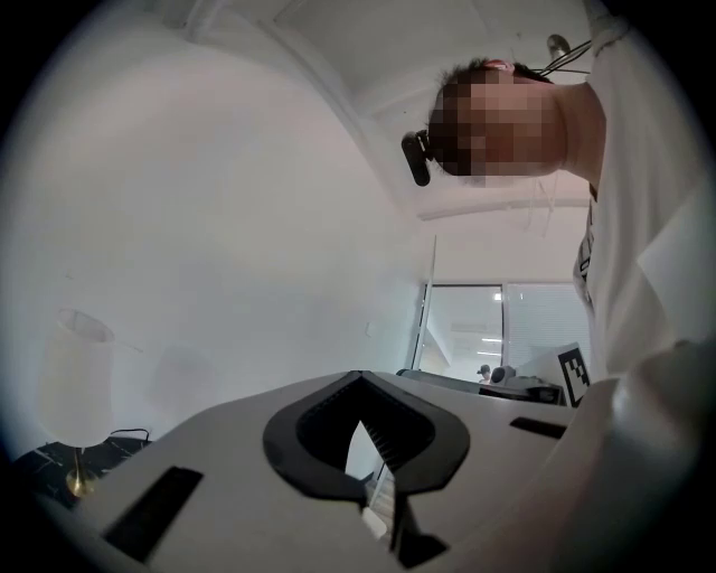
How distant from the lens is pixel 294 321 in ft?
2.218

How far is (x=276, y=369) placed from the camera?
1.953 feet

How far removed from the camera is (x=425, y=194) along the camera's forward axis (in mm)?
2052

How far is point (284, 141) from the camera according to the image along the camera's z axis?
23.31 inches

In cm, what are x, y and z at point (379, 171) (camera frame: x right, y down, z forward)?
(22.1, -121.3, 155.5)

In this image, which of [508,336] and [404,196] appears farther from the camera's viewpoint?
[404,196]

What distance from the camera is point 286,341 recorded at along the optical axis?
0.644 m

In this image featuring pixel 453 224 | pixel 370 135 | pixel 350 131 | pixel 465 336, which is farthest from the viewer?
pixel 453 224

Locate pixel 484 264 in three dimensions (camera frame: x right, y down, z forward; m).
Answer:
(1.466, -0.268, 1.687)

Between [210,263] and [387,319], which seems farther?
[387,319]

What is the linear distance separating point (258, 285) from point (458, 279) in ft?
6.507

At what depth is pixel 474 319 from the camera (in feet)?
5.602

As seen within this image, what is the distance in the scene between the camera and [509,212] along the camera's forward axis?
1700 millimetres

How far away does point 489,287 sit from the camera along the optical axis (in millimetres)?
1625

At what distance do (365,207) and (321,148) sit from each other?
1.535 ft

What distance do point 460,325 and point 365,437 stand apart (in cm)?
160.7

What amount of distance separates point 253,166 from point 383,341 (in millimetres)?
1305

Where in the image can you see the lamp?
(77, 368)
